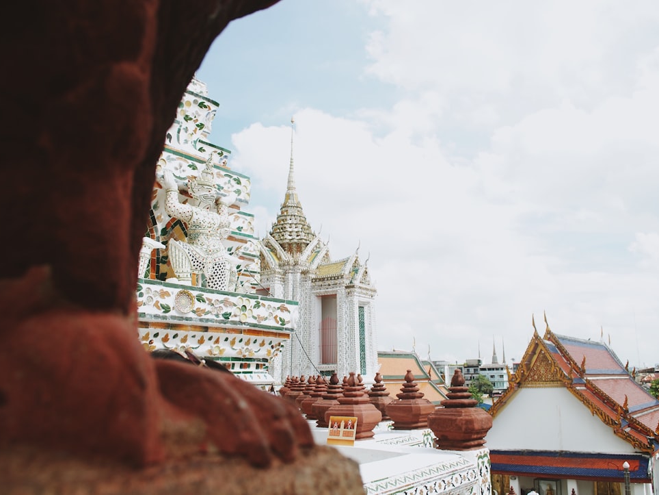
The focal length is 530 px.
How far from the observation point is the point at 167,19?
3.03ft

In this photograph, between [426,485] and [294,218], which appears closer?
[426,485]

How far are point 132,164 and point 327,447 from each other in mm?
672

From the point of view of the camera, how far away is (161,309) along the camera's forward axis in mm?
5137

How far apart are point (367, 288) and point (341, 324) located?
62.4 inches

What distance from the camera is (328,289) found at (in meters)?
18.2

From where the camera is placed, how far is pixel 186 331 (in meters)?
5.47

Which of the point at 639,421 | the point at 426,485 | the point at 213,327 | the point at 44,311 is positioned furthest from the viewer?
the point at 639,421

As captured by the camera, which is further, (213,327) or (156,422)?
(213,327)

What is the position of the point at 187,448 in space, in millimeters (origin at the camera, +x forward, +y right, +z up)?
(813, -215, -305)

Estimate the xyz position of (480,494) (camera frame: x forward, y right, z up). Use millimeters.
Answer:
(4081, 1163, -1895)

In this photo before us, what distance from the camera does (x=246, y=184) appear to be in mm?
7631

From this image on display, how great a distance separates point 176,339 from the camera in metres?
5.41

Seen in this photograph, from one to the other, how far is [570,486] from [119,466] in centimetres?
926

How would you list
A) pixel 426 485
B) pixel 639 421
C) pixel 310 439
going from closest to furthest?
pixel 310 439
pixel 426 485
pixel 639 421

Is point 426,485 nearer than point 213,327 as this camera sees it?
Yes

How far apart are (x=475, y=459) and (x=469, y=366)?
52771mm

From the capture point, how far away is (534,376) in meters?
9.03

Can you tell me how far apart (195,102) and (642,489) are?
8.34 m

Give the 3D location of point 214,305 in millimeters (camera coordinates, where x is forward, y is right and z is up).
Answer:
(5651, -1207, -607)

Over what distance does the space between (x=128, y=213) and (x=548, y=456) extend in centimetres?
915

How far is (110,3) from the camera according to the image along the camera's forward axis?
76cm

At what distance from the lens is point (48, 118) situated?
78cm
